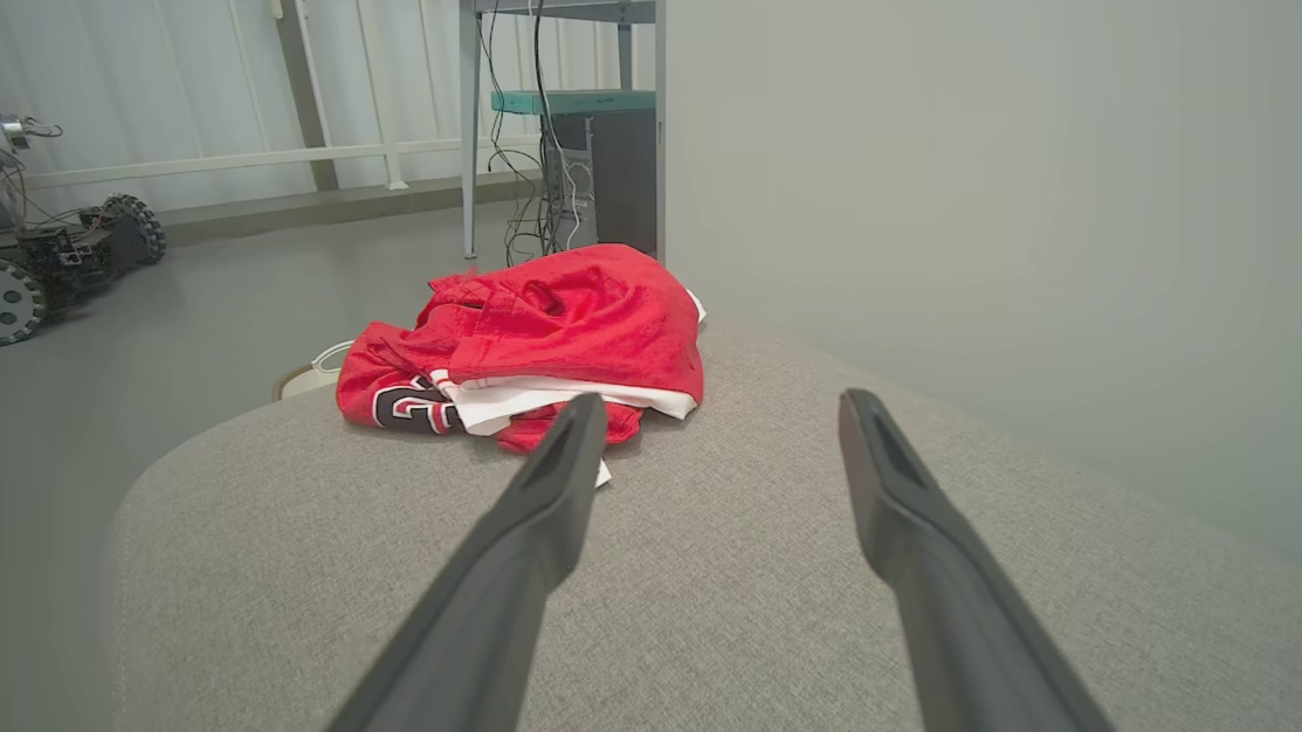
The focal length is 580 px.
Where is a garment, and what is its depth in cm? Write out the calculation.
Location: (514, 344)
Opposite edges: (342, 370), (696, 334)
Size in pixels = √((696 − 342)² + (370 − 334)²) = 356 px
Physical size ≈ 23.9 cm
Depth = focal length × physical size / size in pixels = 580 × 23.9 / 356 = 38.9 cm
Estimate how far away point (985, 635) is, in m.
0.06
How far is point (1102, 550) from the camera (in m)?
0.30
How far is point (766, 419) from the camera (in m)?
0.40
